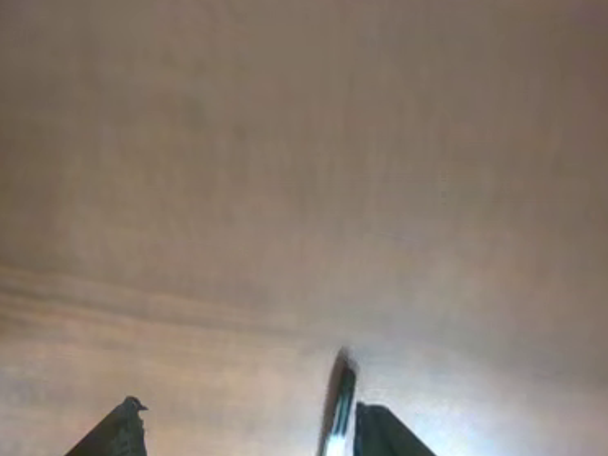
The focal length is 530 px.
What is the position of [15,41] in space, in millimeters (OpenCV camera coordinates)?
(-200, -130, 350)

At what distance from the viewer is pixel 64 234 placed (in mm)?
352

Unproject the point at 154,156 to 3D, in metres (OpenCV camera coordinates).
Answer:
(-0.103, -0.050, 0.359)

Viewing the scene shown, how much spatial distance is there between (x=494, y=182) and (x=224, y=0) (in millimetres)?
225

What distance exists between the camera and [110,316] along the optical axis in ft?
1.162

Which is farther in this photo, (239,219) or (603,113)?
(603,113)

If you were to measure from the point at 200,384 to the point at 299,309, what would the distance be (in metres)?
0.086

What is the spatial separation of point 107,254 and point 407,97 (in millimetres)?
234

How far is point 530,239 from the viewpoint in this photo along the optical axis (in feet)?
1.257

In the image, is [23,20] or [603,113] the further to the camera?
[603,113]

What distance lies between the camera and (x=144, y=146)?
1.175ft

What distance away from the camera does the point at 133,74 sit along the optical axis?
0.358m

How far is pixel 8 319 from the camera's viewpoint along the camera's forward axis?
1.140ft

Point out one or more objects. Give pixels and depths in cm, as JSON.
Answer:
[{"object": "marker", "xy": [332, 432], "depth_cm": 36.8}]

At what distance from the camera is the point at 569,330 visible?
0.385 m

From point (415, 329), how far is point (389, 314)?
0.069ft

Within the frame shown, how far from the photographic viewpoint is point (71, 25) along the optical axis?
354 millimetres
